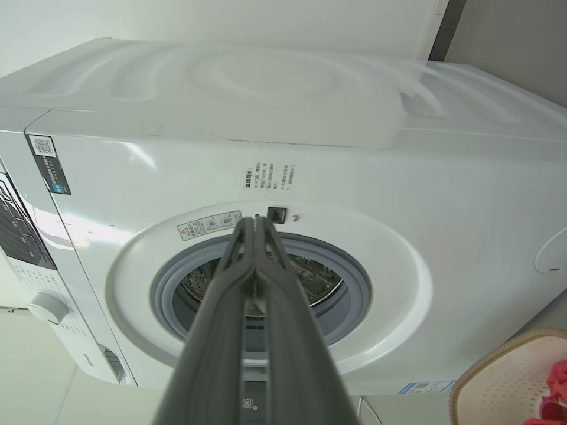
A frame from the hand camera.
(1) Distance from the spot at [144, 303] to the spot at [351, 193]? [mm] Leave out the unit.
Solution: 351
(2) distance camera the spot at [560, 314]
[mm] Leave out the unit.
Solution: 484
(3) What is the Euclidean distance between the spot at [61, 77] and the spot at [560, 314]? [mm] Leave out the unit.
Solution: 810
(4) What's the z-distance of the spot at [61, 77] from the camera? [mm] Leave out the unit.
Solution: 343
(5) is the spot at [224, 97] behind the spot at [144, 303] depth-wise
Yes or no?
Solution: No.
(6) How far does the spot at [472, 399] lie from the point of view of this shot? [mm] Leave out the unit.
Solution: 509
